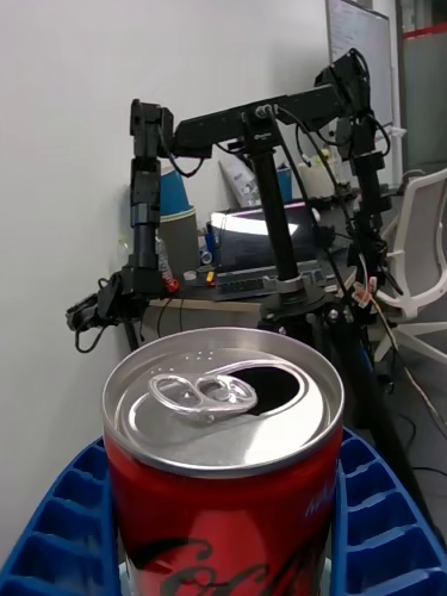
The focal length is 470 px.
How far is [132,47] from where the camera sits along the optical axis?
5.861 feet

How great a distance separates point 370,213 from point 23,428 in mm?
1248

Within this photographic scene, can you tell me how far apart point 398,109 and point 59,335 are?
600.4 centimetres

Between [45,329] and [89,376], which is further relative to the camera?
[89,376]

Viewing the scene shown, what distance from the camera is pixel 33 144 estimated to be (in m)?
1.433

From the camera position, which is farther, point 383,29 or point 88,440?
point 383,29

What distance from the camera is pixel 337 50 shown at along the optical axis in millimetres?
2901

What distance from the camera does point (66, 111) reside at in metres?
1.531

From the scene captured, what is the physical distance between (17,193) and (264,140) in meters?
1.029

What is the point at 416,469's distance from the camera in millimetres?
1652

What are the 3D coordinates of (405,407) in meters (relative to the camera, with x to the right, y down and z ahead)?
(0.772, 0.461, 1.984)

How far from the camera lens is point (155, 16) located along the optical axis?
1.896m

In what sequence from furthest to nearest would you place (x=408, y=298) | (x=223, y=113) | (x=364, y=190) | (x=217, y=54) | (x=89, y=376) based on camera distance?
(x=217, y=54) → (x=408, y=298) → (x=89, y=376) → (x=364, y=190) → (x=223, y=113)

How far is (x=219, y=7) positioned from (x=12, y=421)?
2.123 m

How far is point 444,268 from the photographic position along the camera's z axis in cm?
222.1

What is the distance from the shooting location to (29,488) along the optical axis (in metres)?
1.484

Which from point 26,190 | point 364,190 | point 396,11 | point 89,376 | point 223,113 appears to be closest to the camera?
point 223,113

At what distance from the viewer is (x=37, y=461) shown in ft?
4.934

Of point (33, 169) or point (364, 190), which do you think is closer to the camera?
point (364, 190)

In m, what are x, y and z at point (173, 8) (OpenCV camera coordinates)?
(-0.217, -1.256, 1.994)

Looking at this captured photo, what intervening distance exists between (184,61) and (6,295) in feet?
4.392

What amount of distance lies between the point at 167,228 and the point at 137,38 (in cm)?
78.7

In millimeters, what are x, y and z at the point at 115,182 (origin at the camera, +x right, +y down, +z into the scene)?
(-404, -430, 1738)
